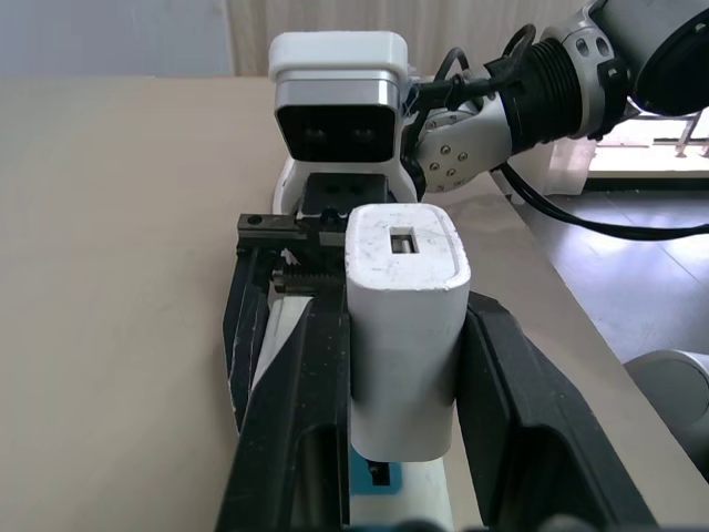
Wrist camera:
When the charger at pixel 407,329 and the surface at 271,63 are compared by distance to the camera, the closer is the charger at pixel 407,329.
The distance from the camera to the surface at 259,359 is 162 mm.
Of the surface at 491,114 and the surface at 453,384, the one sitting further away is the surface at 491,114.
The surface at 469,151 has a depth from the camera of 256 mm.
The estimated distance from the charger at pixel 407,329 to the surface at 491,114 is 202 mm.
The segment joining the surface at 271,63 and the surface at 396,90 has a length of 42 mm.
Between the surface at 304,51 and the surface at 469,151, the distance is 141 mm.
